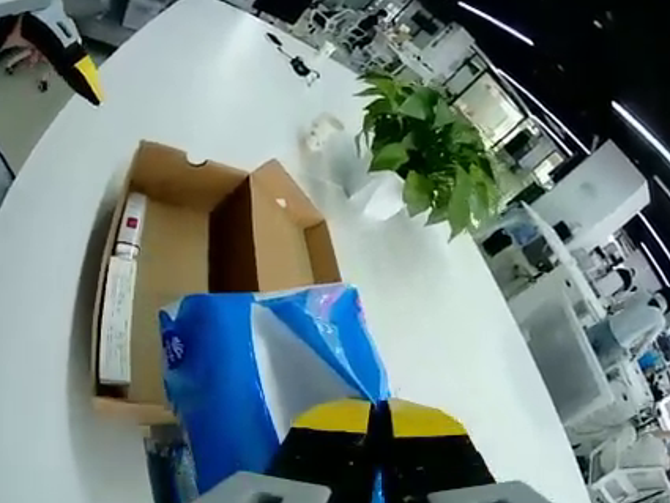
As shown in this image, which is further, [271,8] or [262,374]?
[271,8]

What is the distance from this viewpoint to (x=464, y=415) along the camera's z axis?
507 millimetres

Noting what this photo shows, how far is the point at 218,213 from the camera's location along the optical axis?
44.3 centimetres

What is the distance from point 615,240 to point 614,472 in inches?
207.05

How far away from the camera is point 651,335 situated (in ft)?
5.15

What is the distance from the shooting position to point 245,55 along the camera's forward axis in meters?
0.88

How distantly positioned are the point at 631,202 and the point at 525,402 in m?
5.36

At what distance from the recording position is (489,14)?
13.950 feet

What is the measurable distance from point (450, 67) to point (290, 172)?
6.40m

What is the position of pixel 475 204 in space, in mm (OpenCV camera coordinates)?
(273, -93, 605)

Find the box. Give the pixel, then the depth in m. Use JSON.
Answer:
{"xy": [177, 270], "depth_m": 0.367}

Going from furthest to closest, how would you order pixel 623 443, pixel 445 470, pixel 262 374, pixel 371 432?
pixel 623 443
pixel 262 374
pixel 371 432
pixel 445 470

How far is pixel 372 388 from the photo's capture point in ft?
0.38

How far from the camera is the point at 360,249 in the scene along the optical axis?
0.63m

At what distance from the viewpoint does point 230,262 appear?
0.38 m

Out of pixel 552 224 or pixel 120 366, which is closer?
pixel 120 366

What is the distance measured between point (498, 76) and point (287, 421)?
22.451ft

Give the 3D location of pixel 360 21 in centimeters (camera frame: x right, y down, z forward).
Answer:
(31.3, -415.3, 496.5)
